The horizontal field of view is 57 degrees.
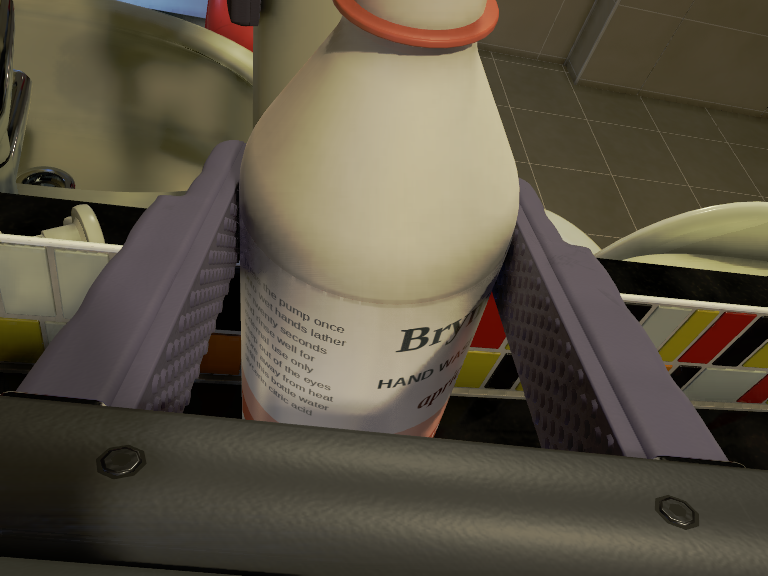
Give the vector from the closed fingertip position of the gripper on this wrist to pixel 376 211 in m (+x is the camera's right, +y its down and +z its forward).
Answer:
(0.002, 0.011, -0.065)

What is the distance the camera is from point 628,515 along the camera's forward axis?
0.244ft

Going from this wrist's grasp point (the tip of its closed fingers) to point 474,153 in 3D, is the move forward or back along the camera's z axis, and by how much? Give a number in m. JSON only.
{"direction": "back", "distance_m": 0.061}

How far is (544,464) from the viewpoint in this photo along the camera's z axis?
8.0 cm

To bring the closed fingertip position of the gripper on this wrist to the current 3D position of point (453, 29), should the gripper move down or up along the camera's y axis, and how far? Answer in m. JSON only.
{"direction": "up", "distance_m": 0.021}

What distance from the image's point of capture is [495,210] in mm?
154

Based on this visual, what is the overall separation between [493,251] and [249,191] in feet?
0.184

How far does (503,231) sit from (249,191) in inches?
2.26

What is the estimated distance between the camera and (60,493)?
0.066 m

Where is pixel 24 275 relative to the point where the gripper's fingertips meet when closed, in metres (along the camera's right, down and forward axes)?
(-0.146, 0.021, 0.087)

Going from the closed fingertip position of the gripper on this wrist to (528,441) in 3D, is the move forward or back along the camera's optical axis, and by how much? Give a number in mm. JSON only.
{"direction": "forward", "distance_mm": 184}

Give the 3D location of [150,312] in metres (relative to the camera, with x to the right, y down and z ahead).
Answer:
(-0.038, 0.004, 0.114)

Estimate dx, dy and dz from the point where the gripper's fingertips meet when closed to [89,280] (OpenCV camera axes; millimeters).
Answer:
(-122, 23, 93)

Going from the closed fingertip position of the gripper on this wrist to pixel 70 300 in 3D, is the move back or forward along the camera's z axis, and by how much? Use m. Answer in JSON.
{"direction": "forward", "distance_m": 0.102}

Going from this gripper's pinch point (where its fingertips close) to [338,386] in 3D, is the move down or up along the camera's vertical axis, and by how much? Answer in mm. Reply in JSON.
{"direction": "down", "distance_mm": 51}

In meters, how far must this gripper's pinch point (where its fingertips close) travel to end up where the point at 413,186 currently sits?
0.067

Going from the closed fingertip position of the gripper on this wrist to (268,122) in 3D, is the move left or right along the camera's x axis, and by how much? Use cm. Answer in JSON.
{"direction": "left", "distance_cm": 2.2}

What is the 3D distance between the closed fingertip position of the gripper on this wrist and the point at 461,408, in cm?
21.4

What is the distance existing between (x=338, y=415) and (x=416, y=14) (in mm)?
105

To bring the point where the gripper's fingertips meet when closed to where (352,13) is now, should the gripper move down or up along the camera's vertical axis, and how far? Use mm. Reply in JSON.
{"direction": "up", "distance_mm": 23}
